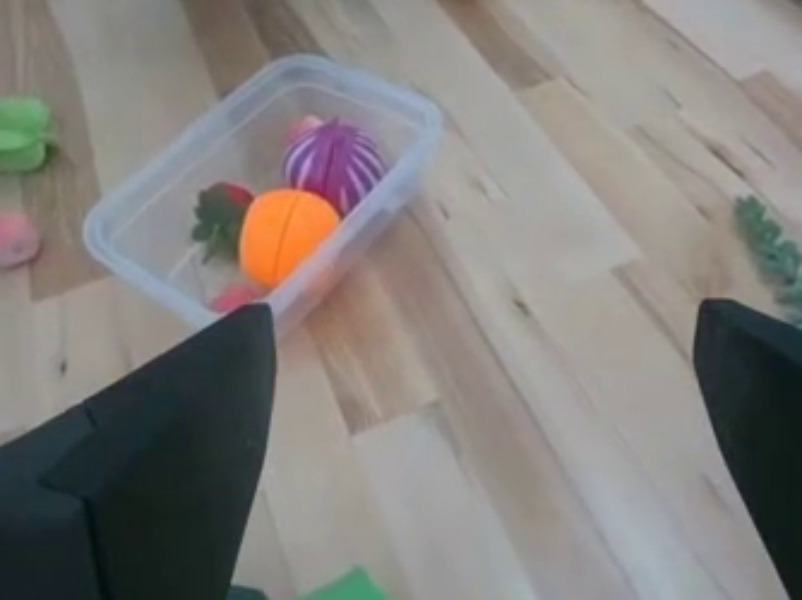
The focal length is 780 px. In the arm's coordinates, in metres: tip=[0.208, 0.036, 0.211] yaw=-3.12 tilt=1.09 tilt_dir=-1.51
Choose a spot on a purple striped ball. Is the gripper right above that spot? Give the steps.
Purple striped ball: at (332, 164)
Going straight down, the gripper lands: below the image
Error right in the image ≈ -0.068 m
Error up in the image ≈ 0.228 m
Image right, in the arm's axes = (cos(yaw), sin(yaw)) = (cos(-3.12), sin(-3.12)) = (-1.000, -0.022)
Image up, in the arm's axes = (-sin(yaw), cos(yaw)) = (0.022, -1.000)
Move = error right × image right + error up × image up = -0.068 × (-1.000, -0.022) + 0.228 × (0.022, -1.000) = (0.073, -0.227) m
New position = tip + move = (0.208, 0.036) + (0.073, -0.227) = (0.281, -0.191) m
Length of the move = √(0.073² + (-0.227)²) = 0.238 m
Lined up (within 0.02 m)? 0.238 ≥ 0.02, so no
